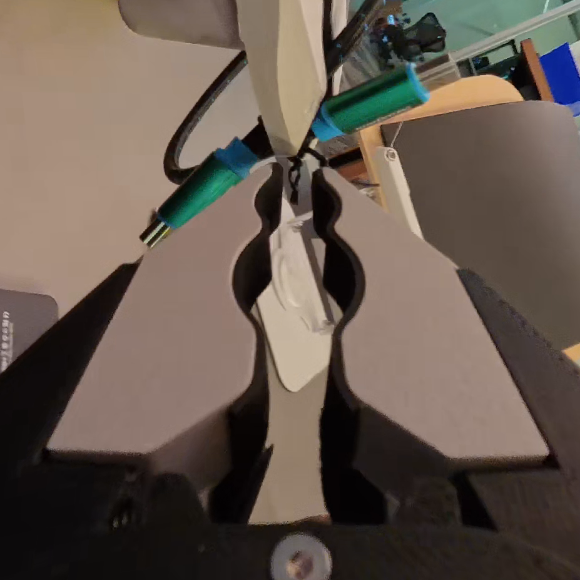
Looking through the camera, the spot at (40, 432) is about 7 cm away.
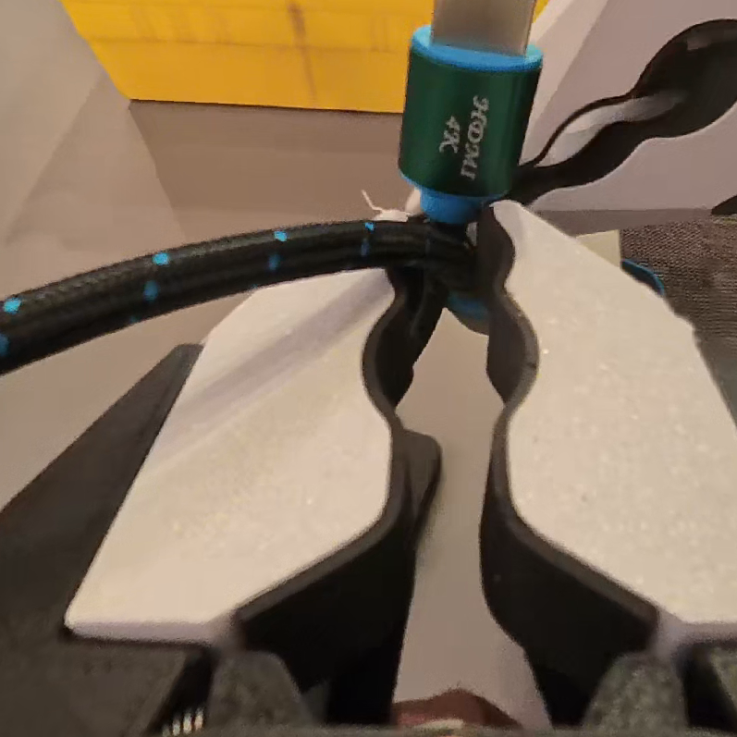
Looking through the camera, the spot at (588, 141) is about 15 cm away.
